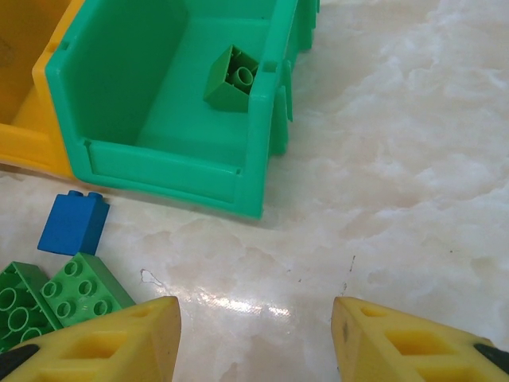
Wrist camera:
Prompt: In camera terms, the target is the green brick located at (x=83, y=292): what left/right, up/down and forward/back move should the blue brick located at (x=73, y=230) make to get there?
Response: 1.7 centimeters right / 3.4 centimeters down / 2.0 centimeters back

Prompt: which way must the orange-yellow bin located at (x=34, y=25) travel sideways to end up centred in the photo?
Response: Right

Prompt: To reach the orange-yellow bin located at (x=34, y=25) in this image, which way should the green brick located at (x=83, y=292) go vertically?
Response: Up

